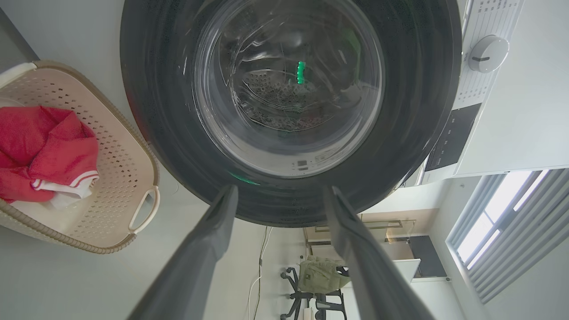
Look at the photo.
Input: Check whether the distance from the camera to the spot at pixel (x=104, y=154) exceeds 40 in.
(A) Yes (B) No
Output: (B) No
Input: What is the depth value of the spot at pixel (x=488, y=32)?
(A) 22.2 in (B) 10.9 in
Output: (B) 10.9 in
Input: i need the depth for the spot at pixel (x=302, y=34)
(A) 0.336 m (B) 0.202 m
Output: (A) 0.336 m
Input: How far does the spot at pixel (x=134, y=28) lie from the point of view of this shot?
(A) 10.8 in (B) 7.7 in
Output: (A) 10.8 in
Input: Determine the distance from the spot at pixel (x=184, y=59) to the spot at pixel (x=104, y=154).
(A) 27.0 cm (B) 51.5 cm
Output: (A) 27.0 cm
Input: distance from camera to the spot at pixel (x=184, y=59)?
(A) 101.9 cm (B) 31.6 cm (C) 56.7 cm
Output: (B) 31.6 cm
